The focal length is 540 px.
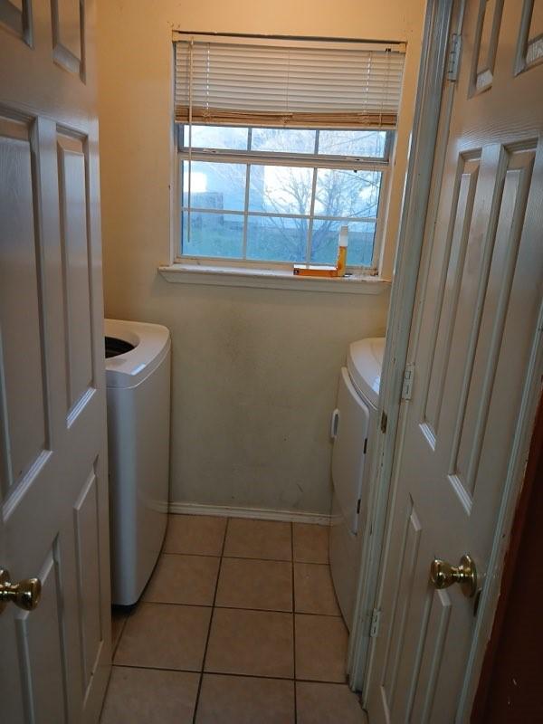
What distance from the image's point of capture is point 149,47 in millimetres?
1972

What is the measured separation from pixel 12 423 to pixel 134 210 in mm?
1494

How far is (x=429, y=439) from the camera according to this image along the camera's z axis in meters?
1.15

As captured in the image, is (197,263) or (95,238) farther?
(197,263)

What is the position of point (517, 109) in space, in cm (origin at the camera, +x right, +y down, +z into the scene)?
(37, -38, 81)

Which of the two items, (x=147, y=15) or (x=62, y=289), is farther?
(x=147, y=15)

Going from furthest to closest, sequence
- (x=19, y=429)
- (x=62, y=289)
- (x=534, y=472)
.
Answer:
1. (x=62, y=289)
2. (x=19, y=429)
3. (x=534, y=472)

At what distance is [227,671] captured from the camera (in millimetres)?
1753

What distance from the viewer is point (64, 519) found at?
1.13m

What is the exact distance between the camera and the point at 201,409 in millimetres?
2396

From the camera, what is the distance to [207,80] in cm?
203

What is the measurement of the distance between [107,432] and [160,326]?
0.67m

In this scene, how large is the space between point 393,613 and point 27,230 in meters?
1.22

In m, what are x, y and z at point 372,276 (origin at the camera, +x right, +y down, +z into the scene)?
(0.42, -0.36, 2.26)

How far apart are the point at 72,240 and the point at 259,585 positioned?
5.14ft

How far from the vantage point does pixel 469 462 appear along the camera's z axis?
3.02ft

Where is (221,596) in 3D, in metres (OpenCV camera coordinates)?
(-0.19, 0.90, 2.06)

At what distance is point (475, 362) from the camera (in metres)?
0.91

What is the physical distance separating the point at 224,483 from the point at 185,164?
4.63ft

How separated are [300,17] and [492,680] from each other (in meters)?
2.07

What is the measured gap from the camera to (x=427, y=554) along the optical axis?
1.12m

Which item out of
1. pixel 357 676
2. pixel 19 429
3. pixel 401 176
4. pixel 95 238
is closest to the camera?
pixel 19 429
